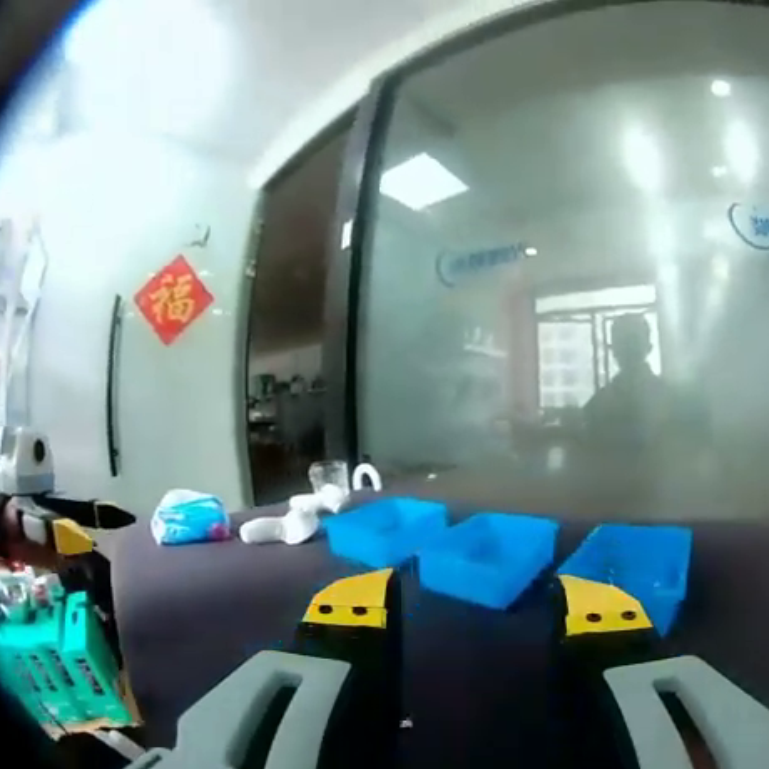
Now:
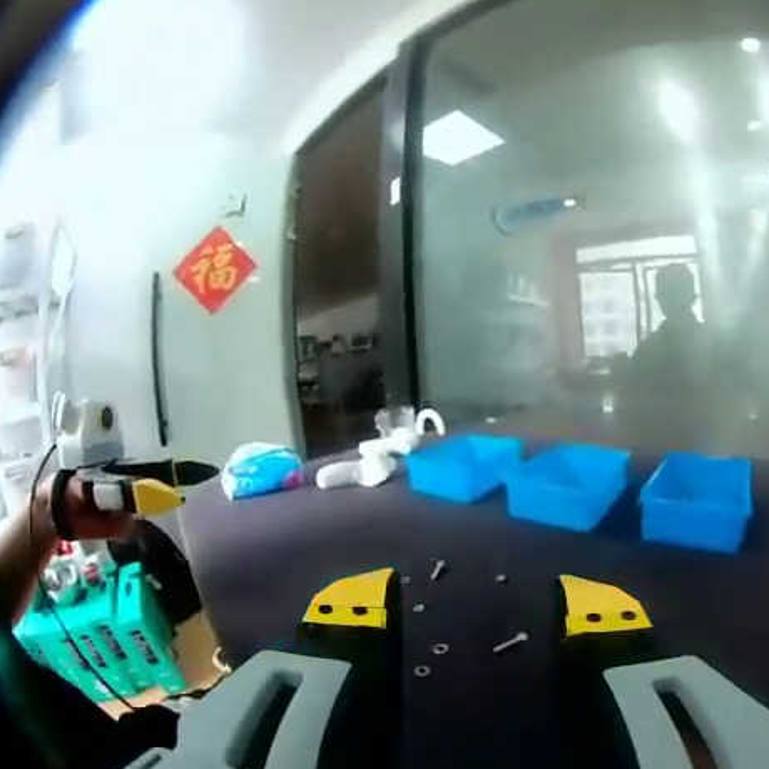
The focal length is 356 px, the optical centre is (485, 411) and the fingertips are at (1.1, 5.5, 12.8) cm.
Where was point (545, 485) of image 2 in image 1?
[461, 558]
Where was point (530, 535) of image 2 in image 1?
[442, 611]
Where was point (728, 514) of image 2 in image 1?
[660, 593]
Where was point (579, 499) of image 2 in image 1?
[497, 572]
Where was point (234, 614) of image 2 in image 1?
[155, 666]
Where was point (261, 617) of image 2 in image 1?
[182, 671]
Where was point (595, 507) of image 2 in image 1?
[514, 582]
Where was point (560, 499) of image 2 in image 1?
[477, 572]
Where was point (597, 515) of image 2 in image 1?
[515, 591]
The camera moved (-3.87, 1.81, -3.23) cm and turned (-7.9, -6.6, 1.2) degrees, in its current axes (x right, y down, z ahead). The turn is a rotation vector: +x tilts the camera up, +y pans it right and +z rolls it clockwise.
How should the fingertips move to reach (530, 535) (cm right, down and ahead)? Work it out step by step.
Match in image 1: (442, 611)
Lens distortion: too large to triangulate
Depth ≈ 36.7 cm
Right of the camera ≈ 4.9 cm
Down from the camera ≈ 13.5 cm
Offset = (right, down, depth) - fingertips = (4.9, 13.5, 36.7) - (1.1, 5.5, 12.8) = (3.8, 8.0, 23.9) cm
Between the fingers? no
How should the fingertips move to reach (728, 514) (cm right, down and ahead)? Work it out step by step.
Match in image 1: (660, 593)
Lens distortion: too large to triangulate
Depth ≈ 26.6 cm
Right of the camera ≈ 22.6 cm
Down from the camera ≈ 9.6 cm
Offset = (right, down, depth) - fingertips = (22.6, 9.6, 26.6) - (1.1, 5.5, 12.8) = (21.5, 4.1, 13.8) cm
Between the fingers? no
